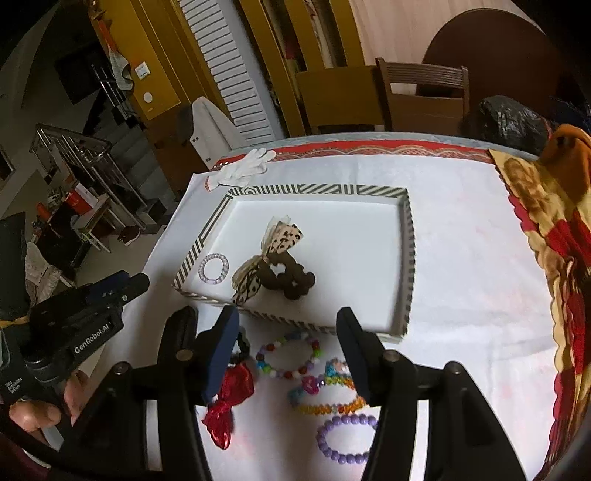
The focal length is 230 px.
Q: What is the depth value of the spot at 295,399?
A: The depth is 21.2 centimetres.
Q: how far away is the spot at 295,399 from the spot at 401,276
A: ~19.6 centimetres
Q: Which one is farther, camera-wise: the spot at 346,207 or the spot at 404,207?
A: The spot at 346,207 is more distant.
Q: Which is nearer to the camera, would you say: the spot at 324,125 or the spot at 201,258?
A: Going with the spot at 201,258.
